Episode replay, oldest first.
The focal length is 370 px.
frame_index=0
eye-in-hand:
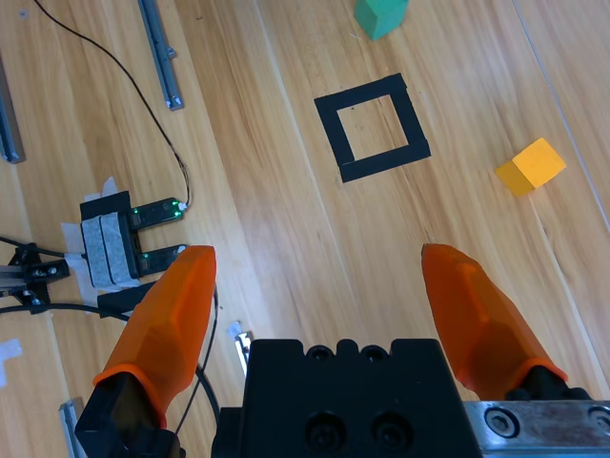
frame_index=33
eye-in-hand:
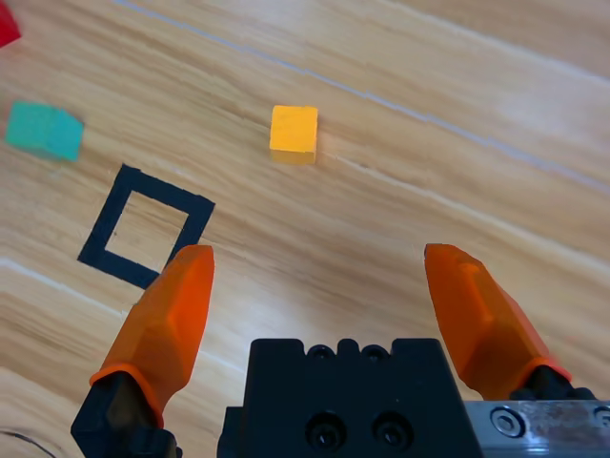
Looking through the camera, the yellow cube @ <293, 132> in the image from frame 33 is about 321 mm away.
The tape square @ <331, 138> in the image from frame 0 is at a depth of 415 mm.
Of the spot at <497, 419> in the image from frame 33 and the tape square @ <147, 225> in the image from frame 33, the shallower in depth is the spot at <497, 419> in the image from frame 33.
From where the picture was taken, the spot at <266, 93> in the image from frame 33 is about 367 mm away.
